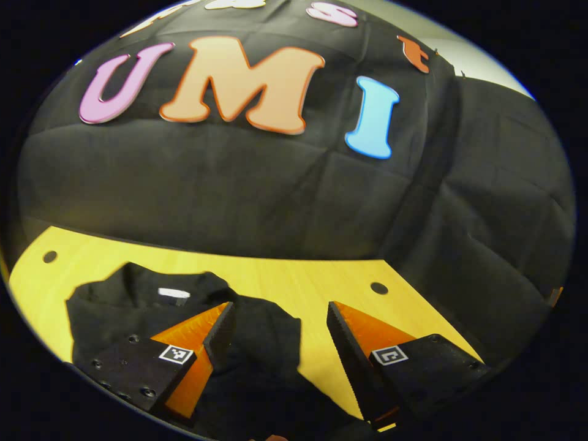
Of the spot at pixel (393, 107) and the spot at pixel (158, 173), which is a longer way from the camera? Reply in plain English.
The spot at pixel (393, 107), I'd say.
Tell me the distance from the viewpoint to the spot at pixel (274, 340). I need it in m. Reply in plain English.
Its depth is about 0.24 meters.
Let me know the depth of the spot at pixel (285, 322). I need it in m. Reply in plain English.
Its depth is about 0.28 meters.
